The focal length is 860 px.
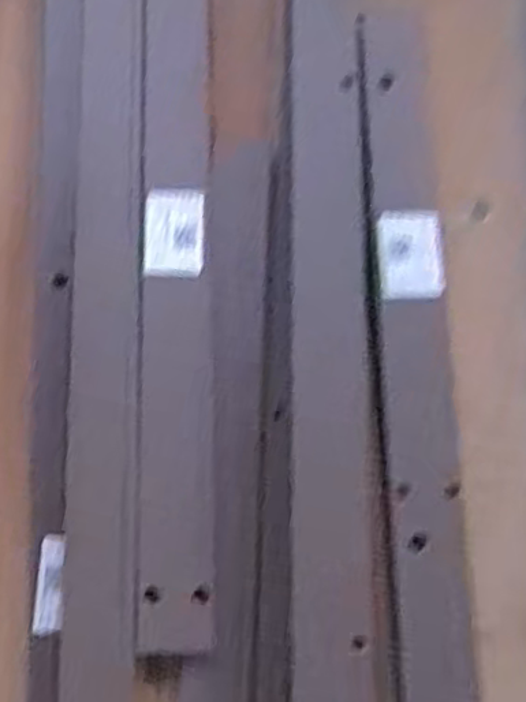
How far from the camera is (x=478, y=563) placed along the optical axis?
0.611 metres

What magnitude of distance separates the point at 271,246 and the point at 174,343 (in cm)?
10.1

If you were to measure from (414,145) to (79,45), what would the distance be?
0.915ft

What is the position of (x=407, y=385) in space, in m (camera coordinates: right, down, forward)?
(0.099, 0.023, 0.609)

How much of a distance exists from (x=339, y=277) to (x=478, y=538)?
0.202m

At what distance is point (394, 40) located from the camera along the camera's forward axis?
2.075 feet

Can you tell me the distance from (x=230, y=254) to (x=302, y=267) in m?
0.058

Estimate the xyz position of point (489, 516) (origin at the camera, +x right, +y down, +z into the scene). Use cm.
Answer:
(15.4, 11.3, 61.8)

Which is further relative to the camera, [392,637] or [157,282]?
[157,282]

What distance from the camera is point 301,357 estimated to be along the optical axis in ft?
2.034

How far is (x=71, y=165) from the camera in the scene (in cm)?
68.1

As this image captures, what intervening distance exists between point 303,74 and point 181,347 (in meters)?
0.226

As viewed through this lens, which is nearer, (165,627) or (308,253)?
(165,627)

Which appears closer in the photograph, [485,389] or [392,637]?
[392,637]

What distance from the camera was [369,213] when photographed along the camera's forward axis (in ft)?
2.074

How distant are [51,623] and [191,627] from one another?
0.304 ft

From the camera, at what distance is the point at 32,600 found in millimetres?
572

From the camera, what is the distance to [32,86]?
2.217 feet

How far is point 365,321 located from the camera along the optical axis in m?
0.622

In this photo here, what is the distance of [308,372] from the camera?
61.8cm

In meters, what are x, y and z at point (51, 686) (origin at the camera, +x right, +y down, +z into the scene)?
(-0.138, 0.216, 0.558)
